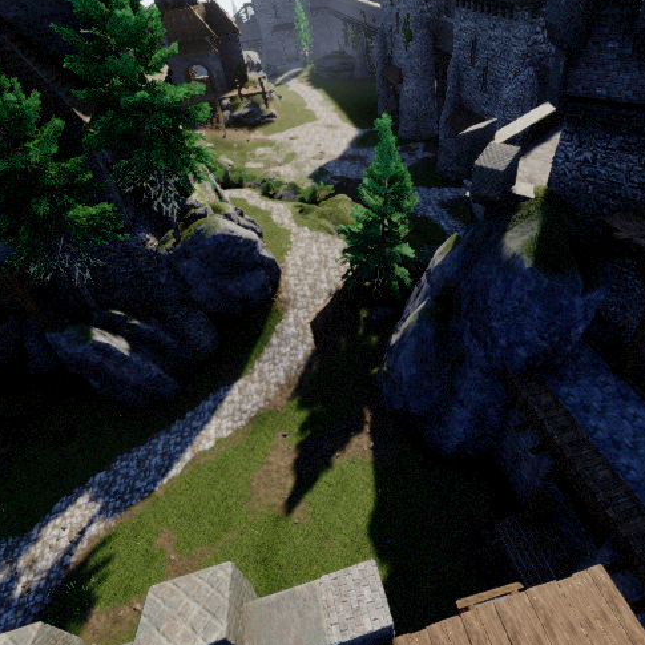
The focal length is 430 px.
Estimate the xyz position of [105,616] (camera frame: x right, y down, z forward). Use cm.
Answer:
(-858, 1178, 1757)

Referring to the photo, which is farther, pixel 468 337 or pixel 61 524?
pixel 61 524

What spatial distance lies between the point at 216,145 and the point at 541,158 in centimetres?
4147

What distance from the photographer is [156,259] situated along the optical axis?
79.7 ft

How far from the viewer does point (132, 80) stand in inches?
664

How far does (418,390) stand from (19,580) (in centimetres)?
1931

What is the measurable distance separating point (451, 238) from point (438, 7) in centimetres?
3515

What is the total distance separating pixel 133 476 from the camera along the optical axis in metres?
22.2

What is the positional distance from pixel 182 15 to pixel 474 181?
51.2 metres

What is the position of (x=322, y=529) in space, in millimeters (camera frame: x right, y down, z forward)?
(78, 8996, 18313)

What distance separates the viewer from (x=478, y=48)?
31.9m

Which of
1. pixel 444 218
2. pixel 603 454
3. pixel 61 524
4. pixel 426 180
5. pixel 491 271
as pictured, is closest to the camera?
pixel 603 454

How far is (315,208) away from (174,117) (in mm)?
16160

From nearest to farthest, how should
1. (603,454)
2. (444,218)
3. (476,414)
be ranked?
(603,454) < (476,414) < (444,218)

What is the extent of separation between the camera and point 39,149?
55.9ft

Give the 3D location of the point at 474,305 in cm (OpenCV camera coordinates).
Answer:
(642, -72, 1740)

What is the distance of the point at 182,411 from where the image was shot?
24.8 m

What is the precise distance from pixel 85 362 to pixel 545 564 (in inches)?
890

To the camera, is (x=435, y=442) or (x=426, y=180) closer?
(x=435, y=442)

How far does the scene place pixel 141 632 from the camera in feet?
20.7

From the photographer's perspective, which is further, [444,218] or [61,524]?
[444,218]

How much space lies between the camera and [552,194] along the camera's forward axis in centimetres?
1559

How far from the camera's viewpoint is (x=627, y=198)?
1390 centimetres
